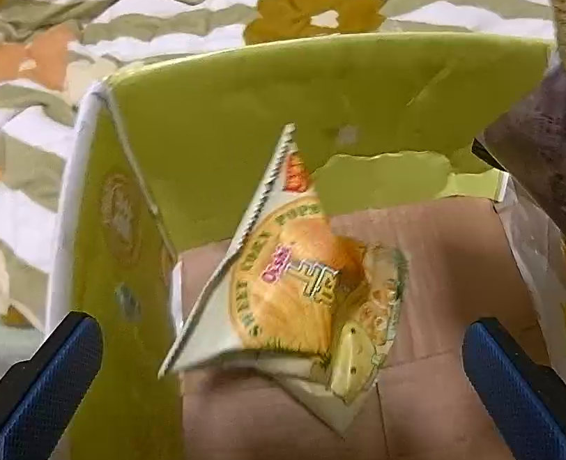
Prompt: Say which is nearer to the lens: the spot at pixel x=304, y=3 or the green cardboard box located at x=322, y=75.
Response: the green cardboard box located at x=322, y=75

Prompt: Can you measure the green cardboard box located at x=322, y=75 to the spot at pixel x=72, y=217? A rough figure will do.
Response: 13 cm

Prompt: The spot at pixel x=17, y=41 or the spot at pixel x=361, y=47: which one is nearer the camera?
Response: the spot at pixel x=361, y=47

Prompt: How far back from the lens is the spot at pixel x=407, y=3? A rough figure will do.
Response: 63 cm

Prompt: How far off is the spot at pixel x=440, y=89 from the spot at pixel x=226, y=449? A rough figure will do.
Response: 23 cm

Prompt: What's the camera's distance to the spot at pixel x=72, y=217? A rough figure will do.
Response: 15 cm

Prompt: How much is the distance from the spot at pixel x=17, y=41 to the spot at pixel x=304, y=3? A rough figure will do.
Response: 59 cm

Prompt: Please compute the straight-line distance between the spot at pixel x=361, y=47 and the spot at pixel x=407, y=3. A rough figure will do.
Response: 56 cm

